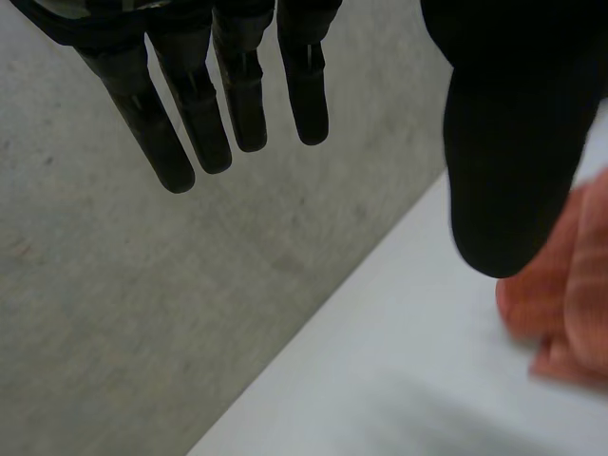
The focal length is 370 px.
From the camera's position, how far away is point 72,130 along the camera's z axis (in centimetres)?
59.5

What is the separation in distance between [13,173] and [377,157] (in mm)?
631

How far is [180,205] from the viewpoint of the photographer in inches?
25.06

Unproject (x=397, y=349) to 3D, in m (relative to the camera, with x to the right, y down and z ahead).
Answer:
(0.099, 0.127, 0.400)

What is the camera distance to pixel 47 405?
1.801 ft

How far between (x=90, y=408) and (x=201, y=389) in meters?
0.17

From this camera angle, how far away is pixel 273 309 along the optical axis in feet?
2.20

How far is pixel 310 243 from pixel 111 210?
34.4 cm

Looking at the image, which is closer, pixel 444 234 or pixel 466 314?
pixel 466 314

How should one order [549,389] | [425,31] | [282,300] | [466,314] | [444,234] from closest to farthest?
[549,389] → [466,314] → [444,234] → [282,300] → [425,31]

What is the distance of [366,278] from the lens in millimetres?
640

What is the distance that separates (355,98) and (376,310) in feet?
1.51

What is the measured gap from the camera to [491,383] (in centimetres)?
27.7

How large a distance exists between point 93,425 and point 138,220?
32.1 cm

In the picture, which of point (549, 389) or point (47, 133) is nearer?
point (549, 389)

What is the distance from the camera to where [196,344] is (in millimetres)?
623

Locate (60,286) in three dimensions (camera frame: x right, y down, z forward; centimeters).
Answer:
(-37.6, 8.5, 56.9)

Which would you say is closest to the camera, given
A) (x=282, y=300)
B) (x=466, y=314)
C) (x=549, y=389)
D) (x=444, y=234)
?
(x=549, y=389)

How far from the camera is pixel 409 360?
36.8cm

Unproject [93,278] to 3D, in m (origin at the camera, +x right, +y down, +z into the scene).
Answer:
(-0.333, 0.075, 0.584)

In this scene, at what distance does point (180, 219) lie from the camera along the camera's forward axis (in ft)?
2.08

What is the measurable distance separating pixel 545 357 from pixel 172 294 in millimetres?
532

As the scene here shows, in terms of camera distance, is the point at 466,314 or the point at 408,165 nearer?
the point at 466,314
